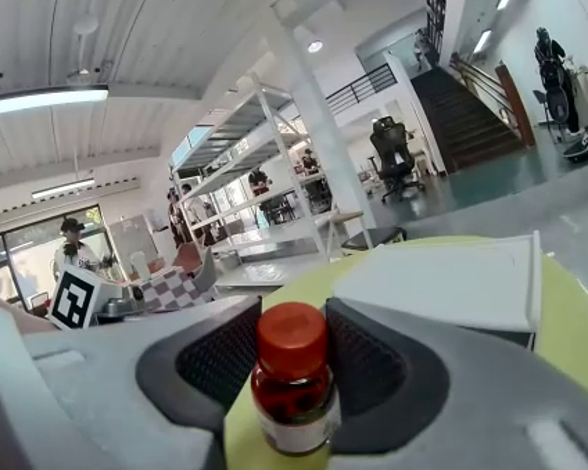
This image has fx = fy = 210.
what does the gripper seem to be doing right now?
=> it's grasping a small bottle with a red cap.
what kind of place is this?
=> a workshop or open office space
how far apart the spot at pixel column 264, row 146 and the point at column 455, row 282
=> It comes to 1.78 m.
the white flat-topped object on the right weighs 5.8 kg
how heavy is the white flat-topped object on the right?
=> 5.8 kg
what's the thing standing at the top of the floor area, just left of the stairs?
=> a black office chair
